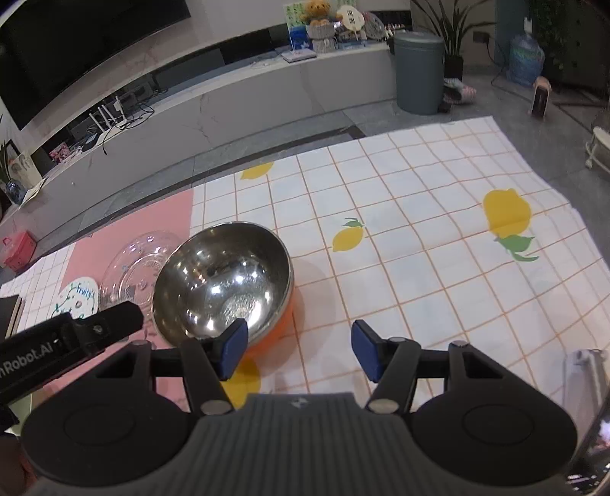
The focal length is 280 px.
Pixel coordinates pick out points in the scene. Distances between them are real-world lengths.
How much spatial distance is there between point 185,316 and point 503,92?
2086mm

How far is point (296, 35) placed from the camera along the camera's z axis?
1147 mm

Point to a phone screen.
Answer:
(599,450)

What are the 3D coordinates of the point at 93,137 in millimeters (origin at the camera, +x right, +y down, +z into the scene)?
(-1126, -649, 1152)

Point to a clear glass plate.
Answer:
(134, 267)

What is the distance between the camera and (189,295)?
248 mm

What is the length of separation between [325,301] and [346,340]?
1.77 inches

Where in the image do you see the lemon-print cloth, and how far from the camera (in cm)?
[419,248], 28.1 cm

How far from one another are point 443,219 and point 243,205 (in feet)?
0.836

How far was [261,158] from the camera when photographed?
3.847 ft

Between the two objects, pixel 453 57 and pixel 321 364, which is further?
pixel 453 57

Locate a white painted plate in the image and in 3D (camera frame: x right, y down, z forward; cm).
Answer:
[78, 298], at (-34.1, 6.3, 33.8)

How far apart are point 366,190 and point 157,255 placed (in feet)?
0.950

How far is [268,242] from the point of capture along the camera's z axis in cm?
23.7

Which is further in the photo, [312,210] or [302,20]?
[302,20]

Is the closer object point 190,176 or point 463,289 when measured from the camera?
point 463,289

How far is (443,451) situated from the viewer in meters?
0.040

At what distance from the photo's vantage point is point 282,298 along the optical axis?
20.1 cm

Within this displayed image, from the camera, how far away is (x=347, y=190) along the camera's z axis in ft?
1.153

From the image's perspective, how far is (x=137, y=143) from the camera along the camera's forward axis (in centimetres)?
116.7

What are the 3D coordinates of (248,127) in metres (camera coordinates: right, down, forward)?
(-0.257, -0.637, 1.285)
